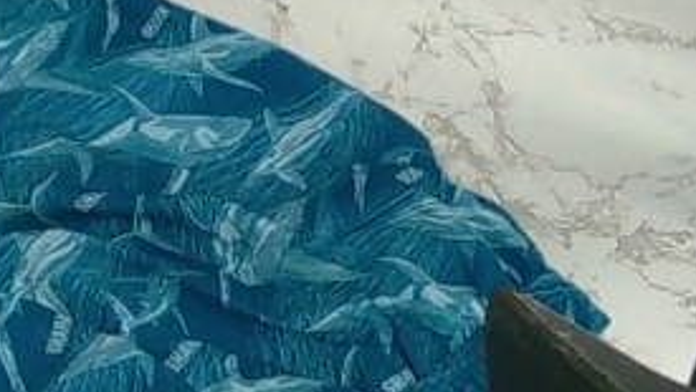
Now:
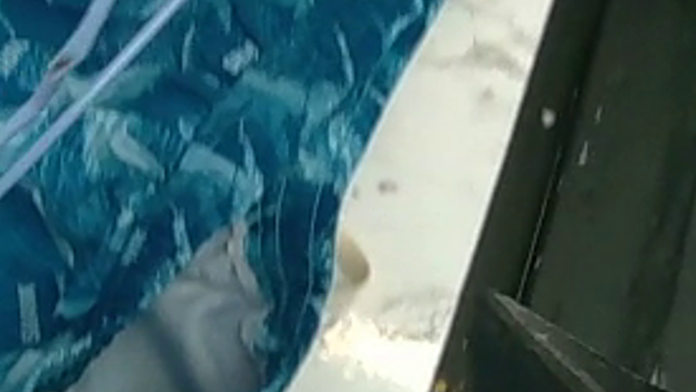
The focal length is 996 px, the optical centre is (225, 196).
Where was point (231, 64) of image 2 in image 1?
[389, 388]
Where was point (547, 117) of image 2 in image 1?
out of view
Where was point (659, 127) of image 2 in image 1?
out of view
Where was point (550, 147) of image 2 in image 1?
out of view
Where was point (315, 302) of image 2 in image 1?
out of view
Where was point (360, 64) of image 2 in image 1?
out of view
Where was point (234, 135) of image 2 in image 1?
out of view
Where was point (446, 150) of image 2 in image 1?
out of view
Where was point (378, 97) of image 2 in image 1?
out of view
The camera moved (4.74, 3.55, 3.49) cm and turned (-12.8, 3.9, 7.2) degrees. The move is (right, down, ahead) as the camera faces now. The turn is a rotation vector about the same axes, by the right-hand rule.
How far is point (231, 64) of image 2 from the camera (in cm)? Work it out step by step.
Same point in image 1: (389, 388)
Lens distortion: small
Corrected for the turn = (389, 388) rotated by (12.8, -3.9, -7.2) degrees = (326, 146)
Shift in x = 326 − 231 = 95 px
Pixels from centre = 326 − 225 = 101 px
Depth = (focal length × move right − pixels from centre × move ahead) / shift = (996 × 4.74 − 101 × 3.49) / 95 = (4721.04 − 352.49) / 95 = 4368.55 / 95 = 46.0 cm
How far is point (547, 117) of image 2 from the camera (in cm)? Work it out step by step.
Same point in image 1: out of view, so can't triangulate
Depth by eye ≈ 48.9 cm
